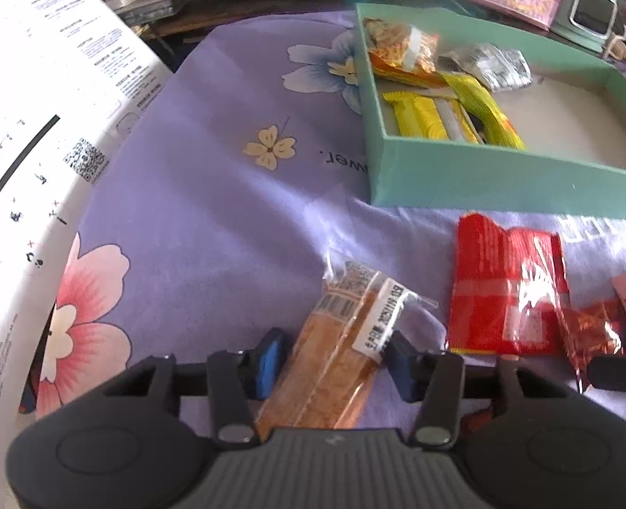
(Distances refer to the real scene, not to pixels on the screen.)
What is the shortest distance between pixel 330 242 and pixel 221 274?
0.066 metres

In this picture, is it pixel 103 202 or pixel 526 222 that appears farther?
pixel 103 202

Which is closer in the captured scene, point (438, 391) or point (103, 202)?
point (438, 391)

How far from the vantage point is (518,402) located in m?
0.063

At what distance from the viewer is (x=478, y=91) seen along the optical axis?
22.8 centimetres

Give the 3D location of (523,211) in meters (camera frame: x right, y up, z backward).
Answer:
(0.151, 0.031, -0.206)

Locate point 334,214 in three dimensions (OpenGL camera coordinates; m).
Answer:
(0.013, 0.025, -0.206)

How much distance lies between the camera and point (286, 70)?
29.9 centimetres

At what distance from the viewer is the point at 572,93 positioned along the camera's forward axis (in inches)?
11.77

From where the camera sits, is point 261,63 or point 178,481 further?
point 261,63

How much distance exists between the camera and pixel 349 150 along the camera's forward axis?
234mm

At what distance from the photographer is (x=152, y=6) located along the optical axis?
0.379 metres

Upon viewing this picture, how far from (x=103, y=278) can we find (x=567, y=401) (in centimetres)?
24.3

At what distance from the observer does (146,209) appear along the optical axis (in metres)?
0.218

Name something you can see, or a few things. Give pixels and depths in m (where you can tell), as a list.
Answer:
- clear-wrapped orange-brown pastry bar (339, 350)
- large white instruction sheet (28, 123)
- teal box (487, 164): 0.171 m

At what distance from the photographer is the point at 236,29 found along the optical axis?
369 millimetres

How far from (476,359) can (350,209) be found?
0.117m

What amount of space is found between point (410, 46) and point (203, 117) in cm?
19.0
